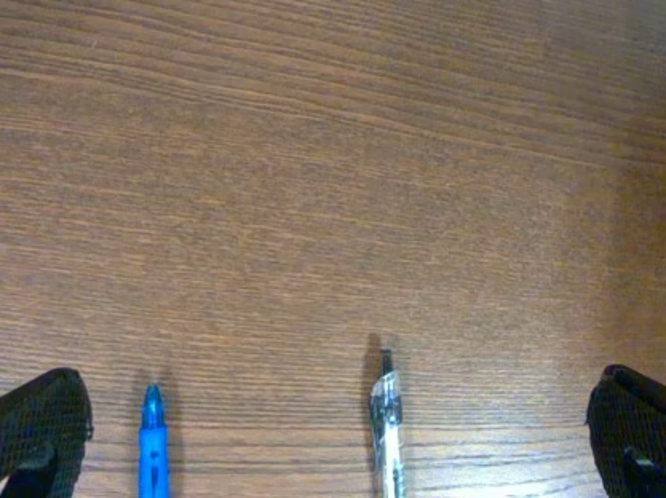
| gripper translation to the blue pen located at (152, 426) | left: 8.0 centimetres, down: 10.2 centimetres, forward: 8.2 centimetres |
